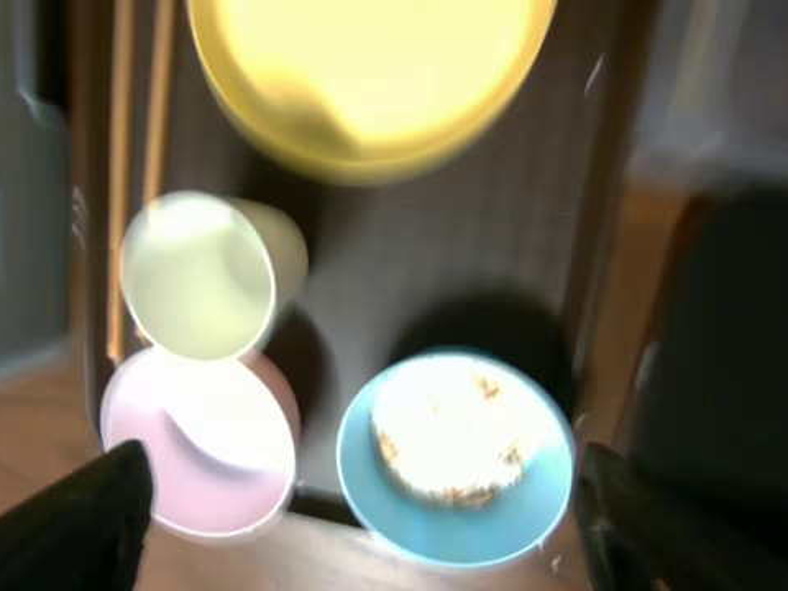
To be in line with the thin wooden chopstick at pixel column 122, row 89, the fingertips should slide six inches to the left.
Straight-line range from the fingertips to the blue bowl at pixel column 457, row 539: nine inches.
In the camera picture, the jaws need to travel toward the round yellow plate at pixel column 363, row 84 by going up.
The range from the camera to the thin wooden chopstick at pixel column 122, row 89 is twelve inches.
